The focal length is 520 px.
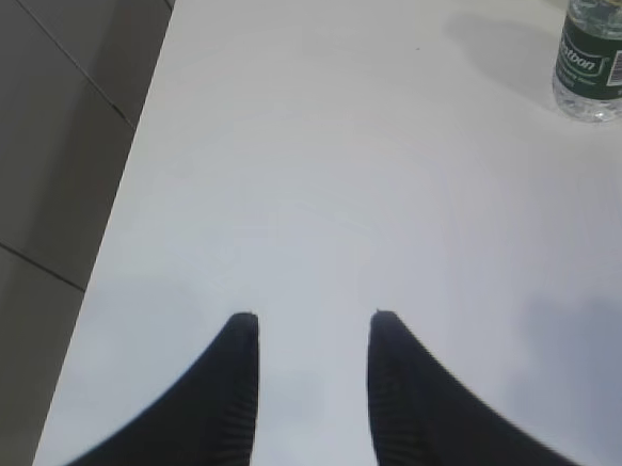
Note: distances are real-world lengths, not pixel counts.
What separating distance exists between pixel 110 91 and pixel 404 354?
1.192m

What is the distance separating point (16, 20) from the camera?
2.891 ft

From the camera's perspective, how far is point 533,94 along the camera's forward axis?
40.3 cm

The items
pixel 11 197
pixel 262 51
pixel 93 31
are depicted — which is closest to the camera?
pixel 262 51

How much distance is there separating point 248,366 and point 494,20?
1.426 ft

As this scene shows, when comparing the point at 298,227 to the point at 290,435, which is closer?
the point at 290,435

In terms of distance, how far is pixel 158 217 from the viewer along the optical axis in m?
0.442

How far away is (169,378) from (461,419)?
0.330m

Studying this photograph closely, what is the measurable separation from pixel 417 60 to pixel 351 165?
0.381 feet

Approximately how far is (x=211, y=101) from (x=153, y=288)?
0.609 feet

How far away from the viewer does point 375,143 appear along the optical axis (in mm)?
419

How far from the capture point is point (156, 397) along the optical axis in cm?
37.1

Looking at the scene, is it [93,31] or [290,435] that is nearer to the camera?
[290,435]

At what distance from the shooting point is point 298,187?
419mm

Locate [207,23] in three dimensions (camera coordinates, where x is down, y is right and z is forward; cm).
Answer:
(-21.9, -10.8, 54.2)

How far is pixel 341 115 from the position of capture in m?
0.441

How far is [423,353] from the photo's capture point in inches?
3.89

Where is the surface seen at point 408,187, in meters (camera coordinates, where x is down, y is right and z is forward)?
(-0.034, 0.073, 0.394)

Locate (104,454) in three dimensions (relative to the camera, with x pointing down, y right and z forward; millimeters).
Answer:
(28, -26, 68)

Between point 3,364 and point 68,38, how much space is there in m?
0.617

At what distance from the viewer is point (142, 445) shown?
0.070 meters

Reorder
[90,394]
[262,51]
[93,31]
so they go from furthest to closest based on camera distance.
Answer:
[93,31] > [262,51] > [90,394]

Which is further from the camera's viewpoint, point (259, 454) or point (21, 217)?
point (21, 217)
